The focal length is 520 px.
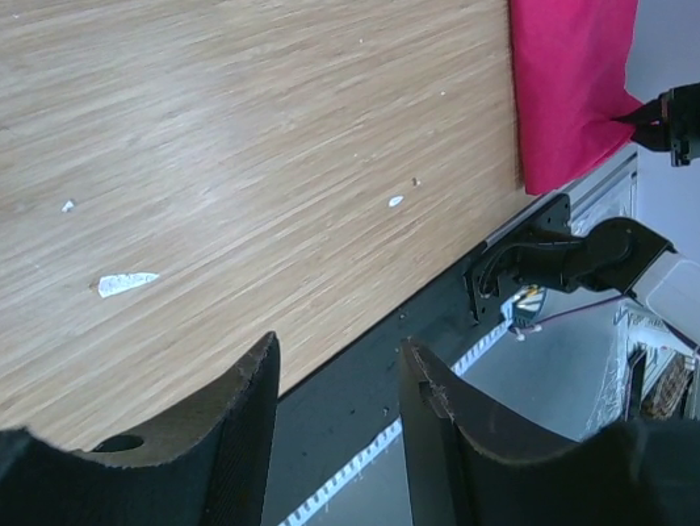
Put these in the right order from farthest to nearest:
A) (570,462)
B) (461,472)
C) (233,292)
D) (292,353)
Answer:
(292,353)
(233,292)
(461,472)
(570,462)

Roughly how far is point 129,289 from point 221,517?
264 millimetres

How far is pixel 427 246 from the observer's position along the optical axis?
1.585 feet

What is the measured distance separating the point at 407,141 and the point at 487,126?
11.4 centimetres

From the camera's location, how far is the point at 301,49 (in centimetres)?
35.1

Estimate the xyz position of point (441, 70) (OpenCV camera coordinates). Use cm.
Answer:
(7.9, -16.5, 44.6)

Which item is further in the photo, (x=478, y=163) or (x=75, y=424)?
(x=478, y=163)

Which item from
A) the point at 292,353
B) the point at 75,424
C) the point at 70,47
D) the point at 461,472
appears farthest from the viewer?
the point at 292,353

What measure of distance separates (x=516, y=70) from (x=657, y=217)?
418 millimetres

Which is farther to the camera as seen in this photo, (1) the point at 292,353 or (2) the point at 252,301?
(1) the point at 292,353

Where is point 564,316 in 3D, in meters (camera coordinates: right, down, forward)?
(0.293, 0.073, 0.700)

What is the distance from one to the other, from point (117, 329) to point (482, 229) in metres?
0.367

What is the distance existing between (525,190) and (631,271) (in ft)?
0.477

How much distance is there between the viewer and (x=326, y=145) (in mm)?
382

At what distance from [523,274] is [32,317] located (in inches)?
18.06

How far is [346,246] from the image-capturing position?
416mm

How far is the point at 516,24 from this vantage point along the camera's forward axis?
48.9 cm

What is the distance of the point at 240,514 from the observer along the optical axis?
0.274ft

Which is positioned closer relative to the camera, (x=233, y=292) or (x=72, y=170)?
(x=72, y=170)

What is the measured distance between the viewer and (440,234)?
0.493 metres

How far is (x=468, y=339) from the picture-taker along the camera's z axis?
1.823ft

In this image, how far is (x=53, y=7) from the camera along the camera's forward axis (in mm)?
254

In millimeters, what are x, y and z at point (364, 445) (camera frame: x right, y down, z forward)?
(14, 170, 477)
